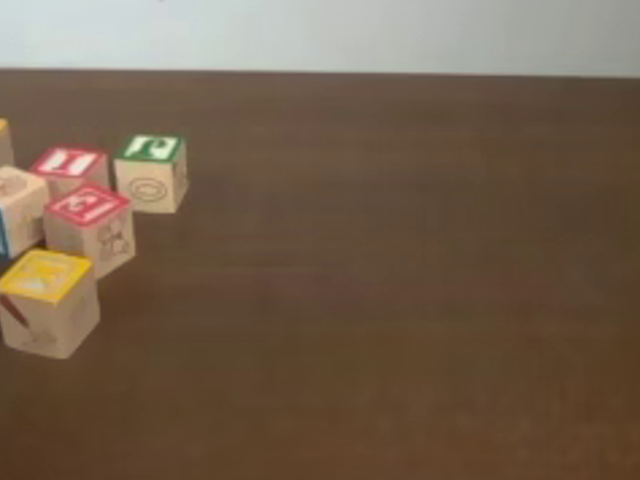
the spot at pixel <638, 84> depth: 0.610 metres
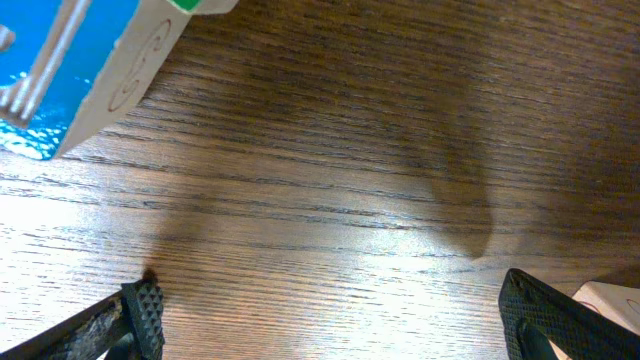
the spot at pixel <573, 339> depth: 0.064 metres
